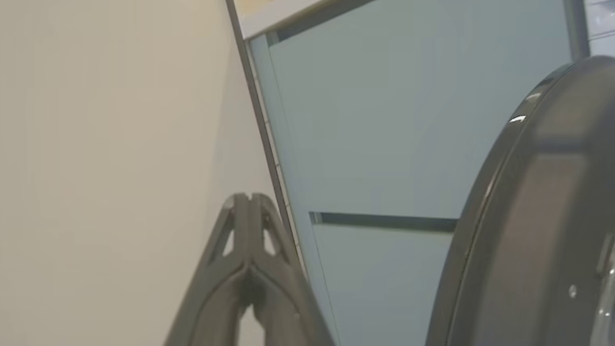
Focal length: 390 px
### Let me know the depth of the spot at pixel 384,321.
roughly 33.6 in

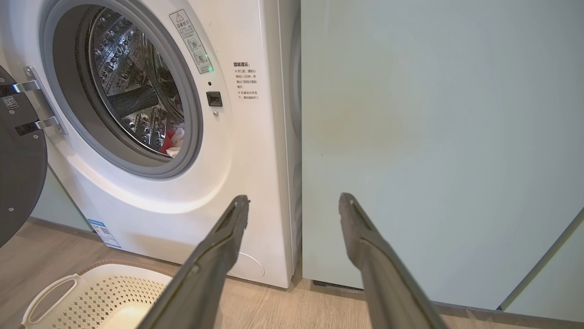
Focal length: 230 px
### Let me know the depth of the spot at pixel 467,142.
roughly 11.1 in

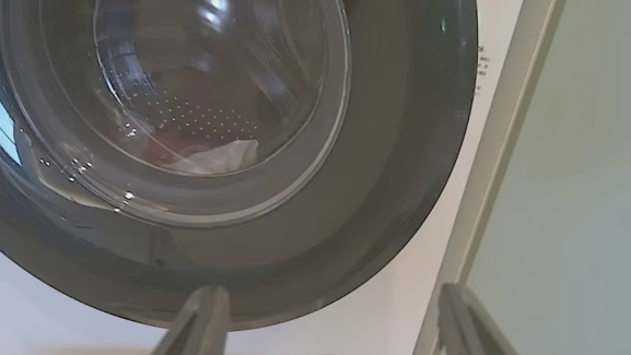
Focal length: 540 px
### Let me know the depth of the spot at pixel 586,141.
roughly 22.5 in

